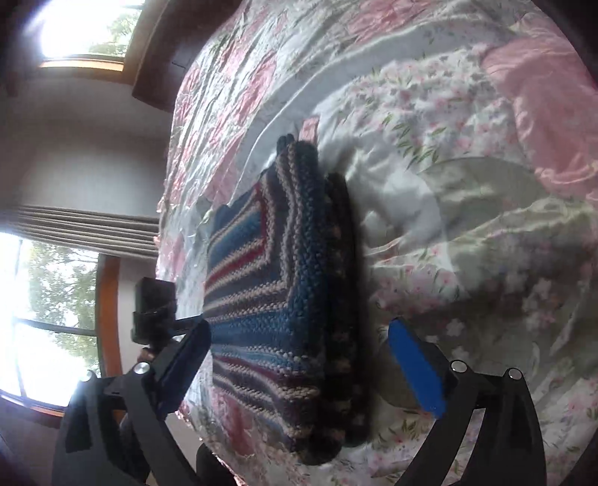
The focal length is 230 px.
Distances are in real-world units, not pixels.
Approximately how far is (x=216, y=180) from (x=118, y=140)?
1.97 m

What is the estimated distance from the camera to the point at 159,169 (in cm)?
165.5

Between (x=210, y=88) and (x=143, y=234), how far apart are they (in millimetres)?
1128

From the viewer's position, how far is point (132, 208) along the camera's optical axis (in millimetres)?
1414

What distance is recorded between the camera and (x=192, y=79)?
0.89 metres

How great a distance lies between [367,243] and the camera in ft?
0.49

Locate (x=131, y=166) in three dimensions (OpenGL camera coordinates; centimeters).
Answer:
(-144.9, 76.4, -149.1)

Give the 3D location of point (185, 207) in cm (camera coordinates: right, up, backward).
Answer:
(-40.5, 16.9, -74.5)

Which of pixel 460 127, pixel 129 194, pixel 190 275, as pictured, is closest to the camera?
pixel 460 127

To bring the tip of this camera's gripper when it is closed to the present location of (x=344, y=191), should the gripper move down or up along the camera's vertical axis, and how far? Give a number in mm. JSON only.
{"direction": "up", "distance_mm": 84}

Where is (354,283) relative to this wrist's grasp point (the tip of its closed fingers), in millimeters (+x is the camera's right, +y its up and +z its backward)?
(36, 17, -24)

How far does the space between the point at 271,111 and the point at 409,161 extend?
0.24 m

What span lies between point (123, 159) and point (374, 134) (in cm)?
218.7

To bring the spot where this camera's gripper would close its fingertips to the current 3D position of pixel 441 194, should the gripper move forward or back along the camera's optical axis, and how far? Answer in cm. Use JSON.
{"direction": "back", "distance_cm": 2.0}

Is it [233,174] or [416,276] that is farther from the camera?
[233,174]

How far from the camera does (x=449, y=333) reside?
0.10 meters

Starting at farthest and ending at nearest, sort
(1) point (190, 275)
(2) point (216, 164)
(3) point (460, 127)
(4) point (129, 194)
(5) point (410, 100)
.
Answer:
(4) point (129, 194)
(1) point (190, 275)
(2) point (216, 164)
(5) point (410, 100)
(3) point (460, 127)

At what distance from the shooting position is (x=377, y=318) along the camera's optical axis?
139 mm

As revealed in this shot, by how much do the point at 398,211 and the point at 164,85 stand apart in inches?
75.23

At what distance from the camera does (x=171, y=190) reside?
1031 mm

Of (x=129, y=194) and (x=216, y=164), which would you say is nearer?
(x=216, y=164)

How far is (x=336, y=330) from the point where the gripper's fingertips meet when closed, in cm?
2.8

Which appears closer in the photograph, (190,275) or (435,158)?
(435,158)

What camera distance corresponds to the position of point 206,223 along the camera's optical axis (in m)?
0.53

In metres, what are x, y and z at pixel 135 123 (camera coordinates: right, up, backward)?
(-1.557, 1.241, -1.503)

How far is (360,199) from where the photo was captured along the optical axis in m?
0.16

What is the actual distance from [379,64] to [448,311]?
0.20 metres
